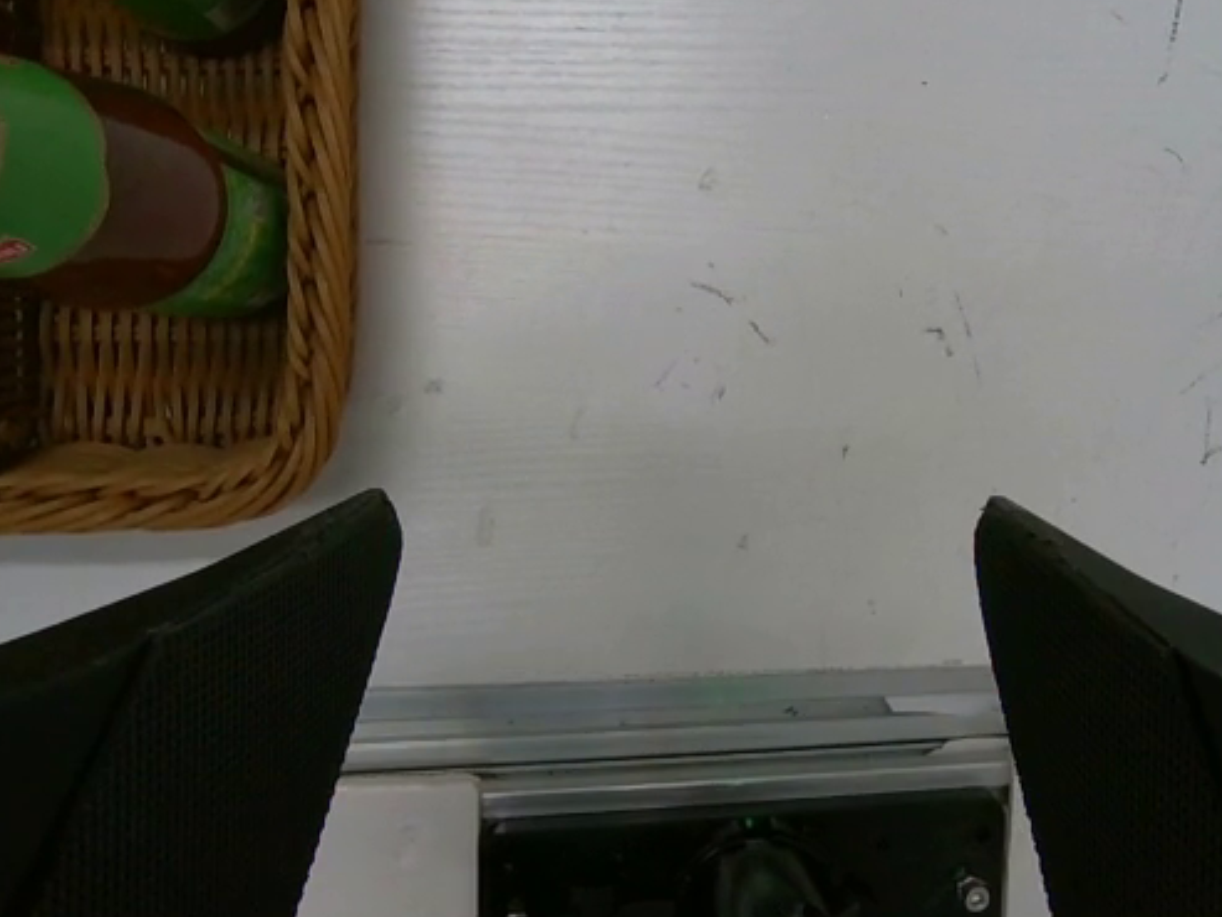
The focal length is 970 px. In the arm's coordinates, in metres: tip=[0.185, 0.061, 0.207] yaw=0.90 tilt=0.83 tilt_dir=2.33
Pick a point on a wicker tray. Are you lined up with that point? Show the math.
Wicker tray: at (75, 420)
Going straight down, the gripper lands at: (628, 418)
Gap right in the image ≈ -0.178 m
Gap up in the image ≈ 0.002 m
Image right, in the arm's axes = (cos(yaw), sin(yaw)) = (cos(0.90), sin(0.90)) = (0.622, 0.783)
Image up, in the arm's axes = (-sin(yaw), cos(yaw)) = (-0.783, 0.622)
Move = gap right × image right + gap up × image up = -0.178 × (0.622, 0.783) + 0.002 × (-0.783, 0.622) = (-0.112, -0.138) m
New position = tip + move = (0.185, 0.061) + (-0.112, -0.138) = (0.073, -0.077) m
Length of the move = √((-0.112)² + (-0.138)²) = 0.178 m
Lined up (within 0.02 m)? 0.178 ≥ 0.02, so no
